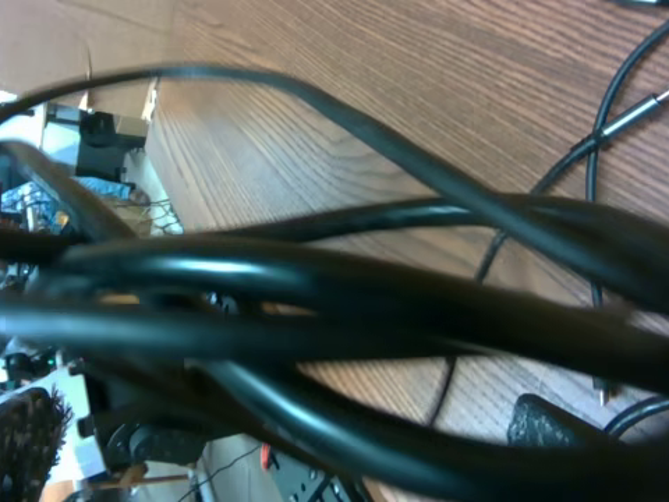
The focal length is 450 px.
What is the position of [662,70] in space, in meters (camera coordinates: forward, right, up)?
(0.205, 0.139, 0.077)

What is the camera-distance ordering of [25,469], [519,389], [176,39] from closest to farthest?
[25,469] → [519,389] → [176,39]

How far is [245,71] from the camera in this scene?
463 mm

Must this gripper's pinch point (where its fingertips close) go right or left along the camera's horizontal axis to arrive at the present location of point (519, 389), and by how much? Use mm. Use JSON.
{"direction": "right", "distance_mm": 106}

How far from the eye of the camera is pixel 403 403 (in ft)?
1.011

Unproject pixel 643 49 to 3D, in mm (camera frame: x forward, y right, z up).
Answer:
(208, 133, 88)

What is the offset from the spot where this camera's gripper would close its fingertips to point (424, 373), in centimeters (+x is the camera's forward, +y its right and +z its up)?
(20.1, 6.6, -4.4)

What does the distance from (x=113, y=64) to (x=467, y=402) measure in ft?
2.271

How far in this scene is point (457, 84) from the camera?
282 mm

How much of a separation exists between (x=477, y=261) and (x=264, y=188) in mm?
247

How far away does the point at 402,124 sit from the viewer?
0.315 m

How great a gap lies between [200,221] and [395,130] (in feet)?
1.121

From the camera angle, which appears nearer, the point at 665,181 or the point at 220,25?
the point at 665,181

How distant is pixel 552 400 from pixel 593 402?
0.061ft

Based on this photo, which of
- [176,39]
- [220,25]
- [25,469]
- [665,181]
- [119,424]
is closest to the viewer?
[25,469]

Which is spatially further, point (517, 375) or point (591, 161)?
point (517, 375)

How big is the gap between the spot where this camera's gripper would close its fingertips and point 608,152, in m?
0.201

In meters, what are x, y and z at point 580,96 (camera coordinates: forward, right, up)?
(0.229, 0.118, 0.075)

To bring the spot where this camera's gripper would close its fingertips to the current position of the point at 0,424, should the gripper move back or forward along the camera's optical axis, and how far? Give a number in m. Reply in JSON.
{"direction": "back", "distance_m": 0.024}

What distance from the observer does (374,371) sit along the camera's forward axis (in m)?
0.329

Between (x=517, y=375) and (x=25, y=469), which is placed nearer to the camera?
(x=25, y=469)

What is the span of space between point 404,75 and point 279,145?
0.157 metres

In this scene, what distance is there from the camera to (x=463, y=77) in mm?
279

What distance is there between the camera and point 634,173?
21.1 centimetres

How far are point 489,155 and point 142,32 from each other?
62.2 centimetres

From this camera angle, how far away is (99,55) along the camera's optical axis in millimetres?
652

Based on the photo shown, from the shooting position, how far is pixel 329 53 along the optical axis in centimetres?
37.7
